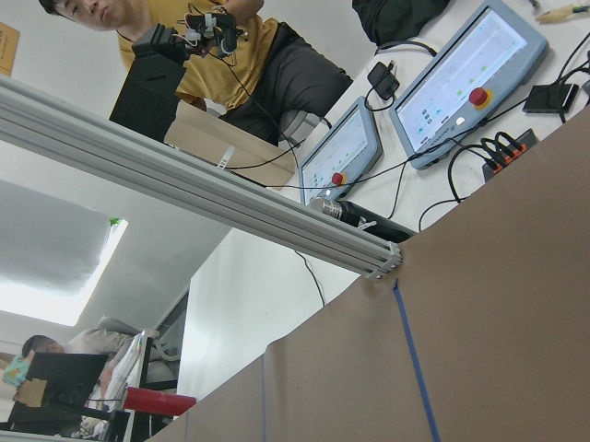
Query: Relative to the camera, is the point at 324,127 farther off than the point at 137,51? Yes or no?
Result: yes
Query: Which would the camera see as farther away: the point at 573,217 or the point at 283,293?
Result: the point at 283,293
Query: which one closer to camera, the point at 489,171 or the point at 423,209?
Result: the point at 489,171
